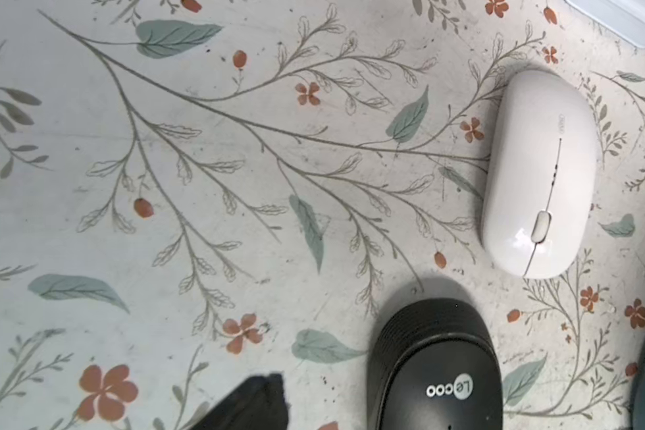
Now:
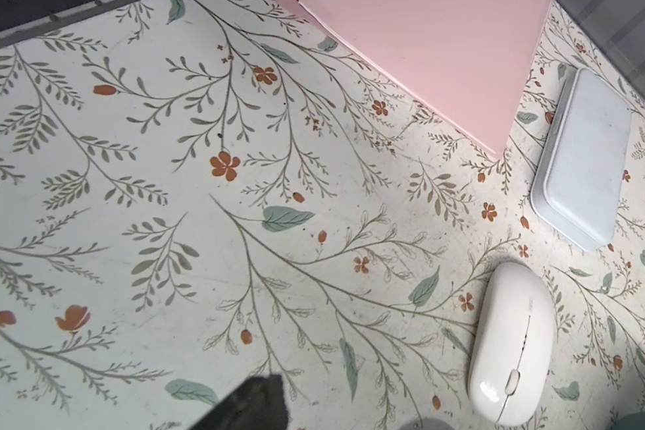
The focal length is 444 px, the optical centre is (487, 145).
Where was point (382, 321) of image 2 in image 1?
[349, 167]
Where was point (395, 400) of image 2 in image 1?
[381, 263]
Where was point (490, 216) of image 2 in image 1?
[499, 10]
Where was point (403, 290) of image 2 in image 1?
[376, 123]
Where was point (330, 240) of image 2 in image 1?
[254, 62]
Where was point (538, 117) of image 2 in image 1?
out of view
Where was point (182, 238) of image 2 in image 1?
[6, 79]
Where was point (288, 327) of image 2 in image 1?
[207, 189]
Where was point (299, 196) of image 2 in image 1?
[191, 3]
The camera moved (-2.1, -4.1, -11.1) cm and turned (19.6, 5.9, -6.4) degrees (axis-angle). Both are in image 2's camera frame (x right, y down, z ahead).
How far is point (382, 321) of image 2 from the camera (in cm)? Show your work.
Match in image 1: (349, 167)
Lens distortion: small, but non-square pixels can throw off triangulation
Depth by eye: about 30.7 cm
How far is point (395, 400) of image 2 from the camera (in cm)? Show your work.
Match in image 1: (381, 263)
Lens distortion: small, but non-square pixels can throw off triangulation
Depth by eye: about 29.0 cm
